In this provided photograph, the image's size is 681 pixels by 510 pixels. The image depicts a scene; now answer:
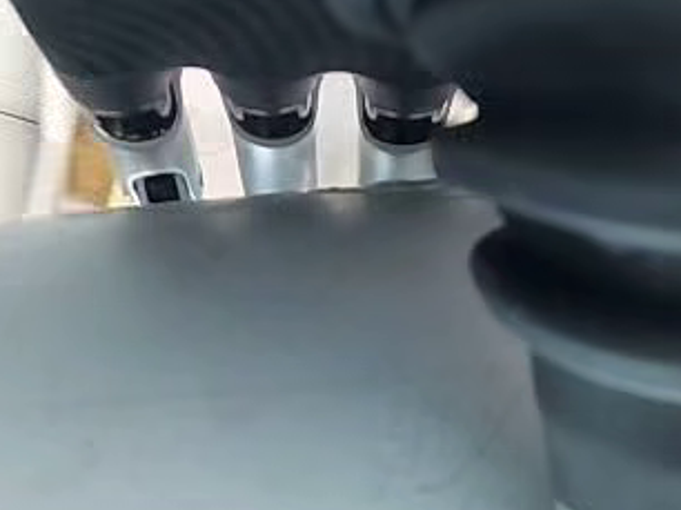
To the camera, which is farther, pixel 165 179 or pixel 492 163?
pixel 165 179

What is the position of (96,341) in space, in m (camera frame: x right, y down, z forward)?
(-0.033, 0.012, 0.095)

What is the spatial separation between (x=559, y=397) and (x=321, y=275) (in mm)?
40

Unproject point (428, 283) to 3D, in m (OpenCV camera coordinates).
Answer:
(0.012, 0.004, 0.088)

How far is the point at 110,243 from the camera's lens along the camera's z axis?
0.102m

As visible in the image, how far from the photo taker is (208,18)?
0.261 ft

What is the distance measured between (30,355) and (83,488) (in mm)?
20

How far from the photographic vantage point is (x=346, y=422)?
0.086 meters

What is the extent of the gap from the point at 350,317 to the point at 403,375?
0.035ft

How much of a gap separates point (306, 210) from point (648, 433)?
0.200 ft

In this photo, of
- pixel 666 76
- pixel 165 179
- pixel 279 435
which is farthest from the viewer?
pixel 165 179

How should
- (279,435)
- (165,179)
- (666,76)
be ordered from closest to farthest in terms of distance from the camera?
(666,76), (279,435), (165,179)

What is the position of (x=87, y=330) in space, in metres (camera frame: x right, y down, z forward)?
(-0.034, 0.011, 0.095)

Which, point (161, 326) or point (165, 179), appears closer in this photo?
point (161, 326)

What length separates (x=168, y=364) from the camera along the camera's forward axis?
93 millimetres

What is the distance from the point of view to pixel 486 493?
78 mm

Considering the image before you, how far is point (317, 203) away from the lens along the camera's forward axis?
4.09 inches

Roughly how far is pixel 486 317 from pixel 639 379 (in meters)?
0.033

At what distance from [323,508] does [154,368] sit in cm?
3.0

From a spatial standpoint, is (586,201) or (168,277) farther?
(168,277)

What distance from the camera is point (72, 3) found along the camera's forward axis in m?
0.084

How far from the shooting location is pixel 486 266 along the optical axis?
0.067 m

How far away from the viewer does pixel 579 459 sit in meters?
0.063
